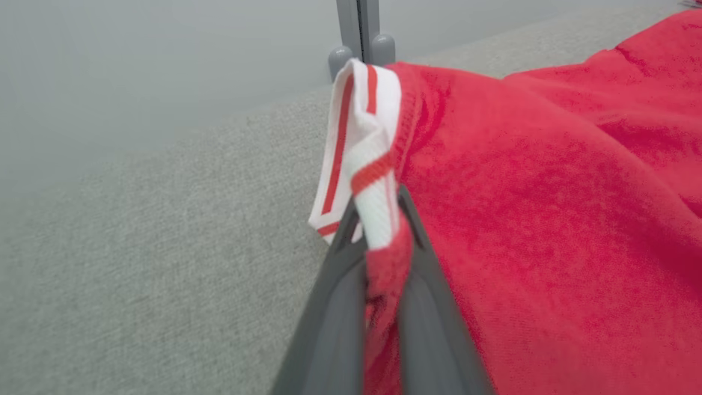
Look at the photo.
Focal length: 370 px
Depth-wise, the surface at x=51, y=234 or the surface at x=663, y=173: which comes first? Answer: surface at x=663, y=173
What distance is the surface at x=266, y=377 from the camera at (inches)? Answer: 5.2
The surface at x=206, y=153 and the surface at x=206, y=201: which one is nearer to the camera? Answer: surface at x=206, y=201
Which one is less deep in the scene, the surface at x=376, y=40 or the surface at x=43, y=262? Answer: surface at x=43, y=262
